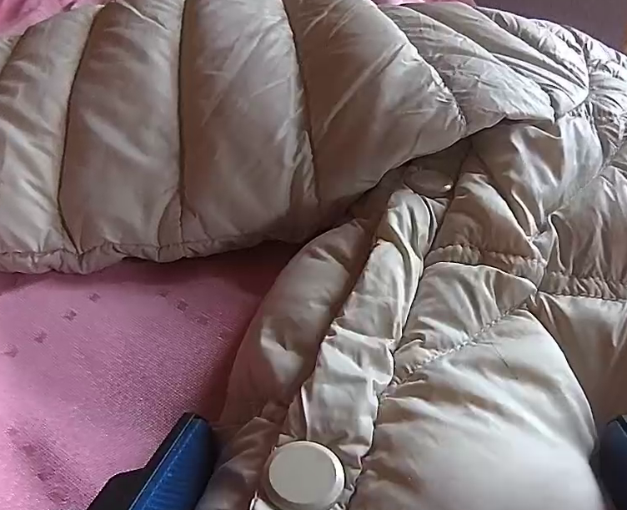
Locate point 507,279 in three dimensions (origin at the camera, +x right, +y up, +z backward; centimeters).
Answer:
(4.5, -0.6, -11.5)

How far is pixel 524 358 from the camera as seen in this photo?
101 millimetres

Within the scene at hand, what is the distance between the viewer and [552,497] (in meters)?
0.076

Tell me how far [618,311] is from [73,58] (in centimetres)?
20.2

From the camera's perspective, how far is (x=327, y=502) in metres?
0.077

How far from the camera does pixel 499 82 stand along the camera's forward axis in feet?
0.482

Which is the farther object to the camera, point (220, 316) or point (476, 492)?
point (220, 316)

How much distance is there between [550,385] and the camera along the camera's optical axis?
0.317 feet

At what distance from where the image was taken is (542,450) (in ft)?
0.277

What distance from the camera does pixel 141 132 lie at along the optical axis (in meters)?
0.154

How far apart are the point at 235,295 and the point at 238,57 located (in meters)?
0.076

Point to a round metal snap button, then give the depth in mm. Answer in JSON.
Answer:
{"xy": [305, 477], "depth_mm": 80}

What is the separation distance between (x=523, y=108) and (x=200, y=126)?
0.318ft

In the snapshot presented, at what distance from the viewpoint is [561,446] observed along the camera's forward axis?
0.283ft

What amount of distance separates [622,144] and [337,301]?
0.110 m

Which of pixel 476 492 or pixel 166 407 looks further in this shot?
pixel 166 407

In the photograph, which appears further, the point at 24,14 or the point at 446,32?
the point at 24,14

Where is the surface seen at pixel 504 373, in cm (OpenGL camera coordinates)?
(3.8, -2.4, -9.8)
